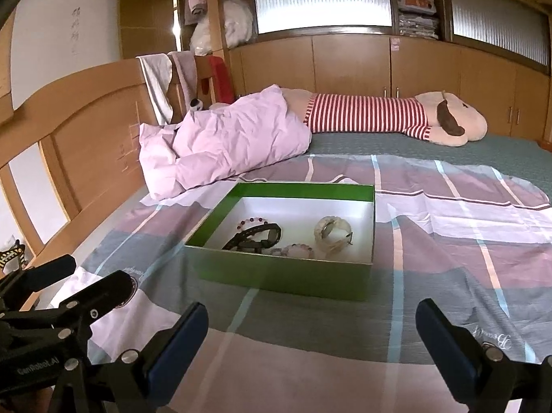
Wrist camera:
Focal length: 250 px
(1) Viewed in portrait after a clockwise quarter-turn, does the long plush doll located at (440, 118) lie toward the bottom or top? Return JSON.
Solution: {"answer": "bottom"}
(2) Suppose the planner mirrors the frame horizontally. Which side, right or left, holds the long plush doll? Return JSON.
Solution: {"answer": "left"}
